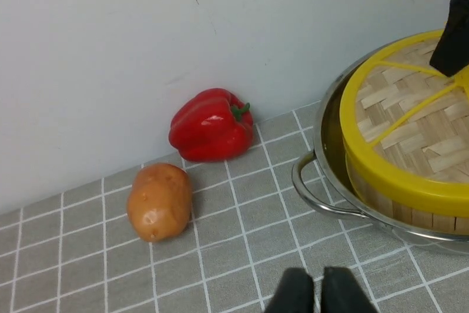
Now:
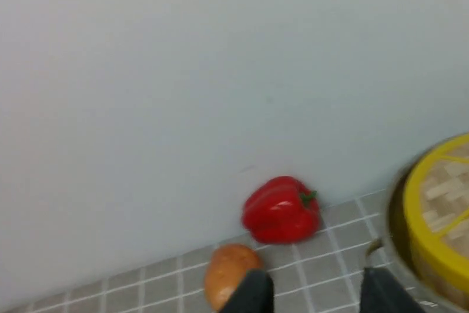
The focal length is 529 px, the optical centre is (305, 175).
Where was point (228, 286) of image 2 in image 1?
[154, 210]
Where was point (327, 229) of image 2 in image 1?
[262, 144]
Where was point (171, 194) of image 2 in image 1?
[86, 112]
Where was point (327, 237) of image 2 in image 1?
[261, 152]
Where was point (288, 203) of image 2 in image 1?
[219, 117]
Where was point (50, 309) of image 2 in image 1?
out of view
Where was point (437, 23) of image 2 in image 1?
out of view
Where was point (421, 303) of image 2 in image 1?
[354, 215]
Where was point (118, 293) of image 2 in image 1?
[37, 220]
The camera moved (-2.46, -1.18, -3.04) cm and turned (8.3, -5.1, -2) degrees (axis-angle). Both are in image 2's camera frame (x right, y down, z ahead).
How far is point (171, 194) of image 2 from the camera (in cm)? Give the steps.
Match in image 1: (86, 112)
Lens distortion: small
Without the rotation = (86, 112) rotated by (-8.3, 5.1, 2) degrees = (142, 183)
Disparity in x = 142 - 171 = -29 px
Pixels from centre = 142 - 305 = -163 px
Depth = (focal length · move right - pixels from centre · move ahead) / disparity = (529 · (-2.46) - (-163) · (-3.04)) / (-29) = (-1301.34 - 495.52) / (-29) = -1796.86 / (-29) = 62.0 cm
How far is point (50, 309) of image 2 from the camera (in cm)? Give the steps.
Match in image 1: out of view, so can't triangulate
Depth by eye ≈ 63.2 cm
